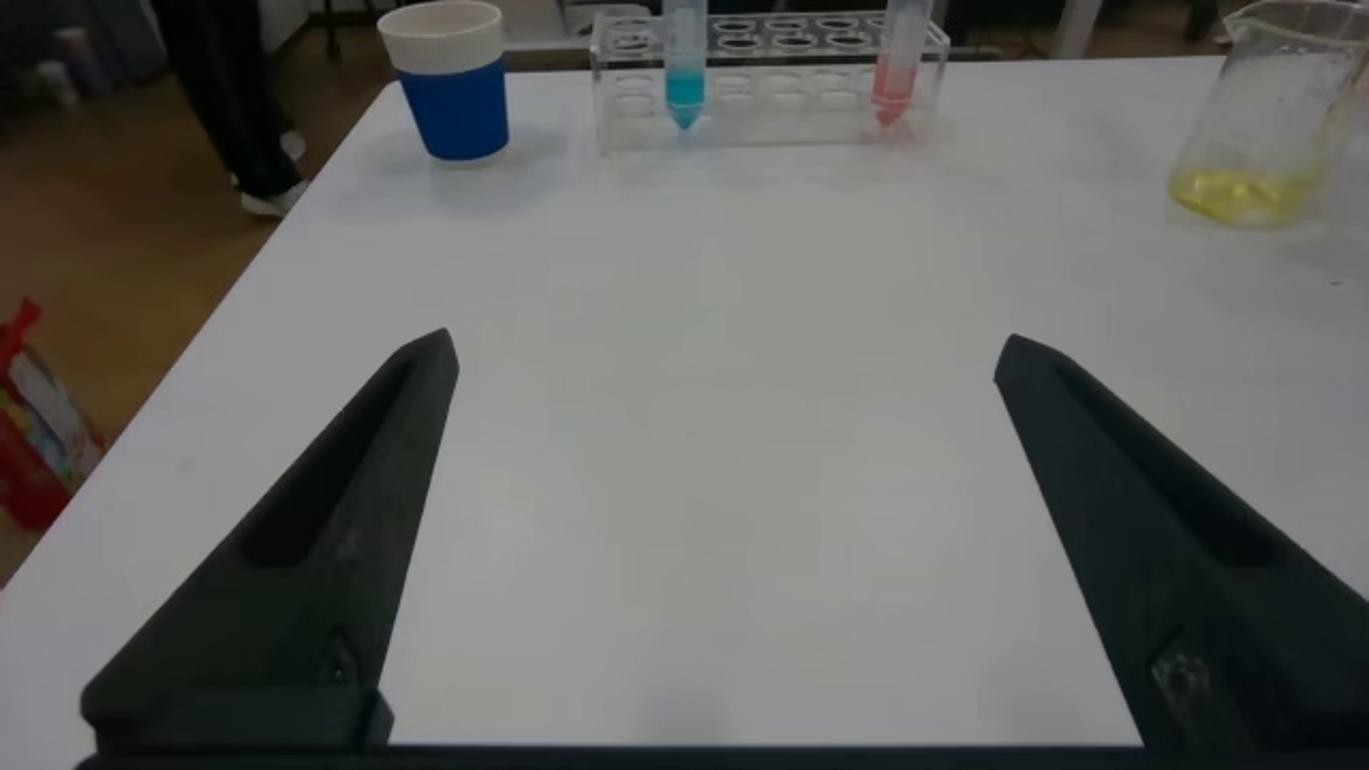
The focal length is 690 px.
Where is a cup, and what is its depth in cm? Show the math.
Position in the image: (439, 95)
Endpoints: (404, 85), (504, 80)
Span in pixels = √((504 − 404)² + (85 − 80)²) = 100 px
Physical span ≈ 6.4 cm
Depth = focal length × physical span / span in pixels = 690 × 6.4 / 100 = 44.2 cm
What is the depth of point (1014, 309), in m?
0.359
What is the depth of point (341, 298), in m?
0.376
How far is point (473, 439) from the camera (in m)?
0.300
